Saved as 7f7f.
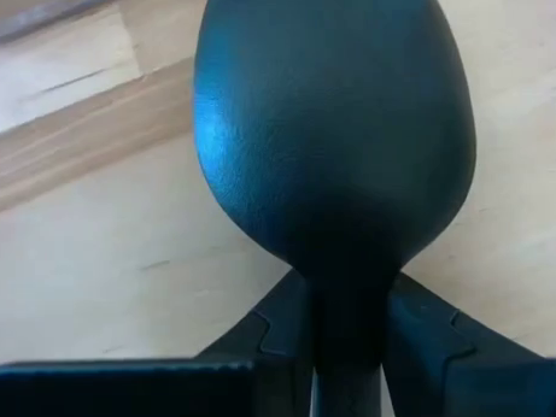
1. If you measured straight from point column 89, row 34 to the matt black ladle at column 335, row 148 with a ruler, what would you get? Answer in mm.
87 millimeters
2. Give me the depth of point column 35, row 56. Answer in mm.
121 millimeters
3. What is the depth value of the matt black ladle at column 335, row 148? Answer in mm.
83 millimeters
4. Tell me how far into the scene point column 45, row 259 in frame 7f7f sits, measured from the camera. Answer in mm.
118 millimeters
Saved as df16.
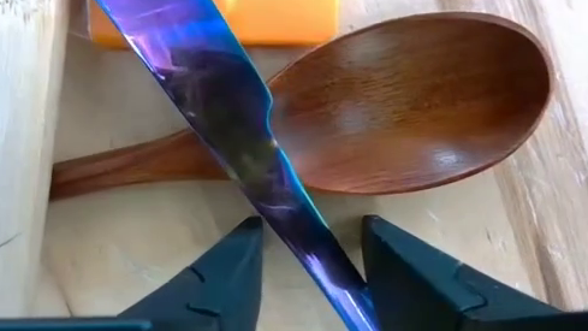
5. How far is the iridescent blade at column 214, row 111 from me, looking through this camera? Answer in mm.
80 millimeters
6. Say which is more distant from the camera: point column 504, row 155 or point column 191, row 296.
point column 504, row 155
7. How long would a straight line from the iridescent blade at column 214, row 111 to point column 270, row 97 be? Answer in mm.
12 millimeters
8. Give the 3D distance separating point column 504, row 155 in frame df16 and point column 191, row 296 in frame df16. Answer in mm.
70 millimeters
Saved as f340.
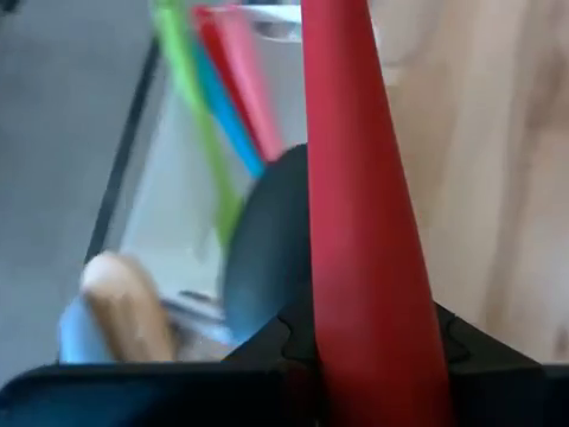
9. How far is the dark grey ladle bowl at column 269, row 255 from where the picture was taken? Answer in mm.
170 millimeters
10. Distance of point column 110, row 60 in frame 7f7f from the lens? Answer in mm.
119 millimeters
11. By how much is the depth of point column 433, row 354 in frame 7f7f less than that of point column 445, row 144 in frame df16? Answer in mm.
25 millimeters
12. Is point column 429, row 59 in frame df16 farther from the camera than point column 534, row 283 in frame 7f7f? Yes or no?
no
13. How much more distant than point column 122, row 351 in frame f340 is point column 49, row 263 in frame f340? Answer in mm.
1493 millimeters
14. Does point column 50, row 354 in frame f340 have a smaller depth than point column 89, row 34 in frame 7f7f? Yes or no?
no
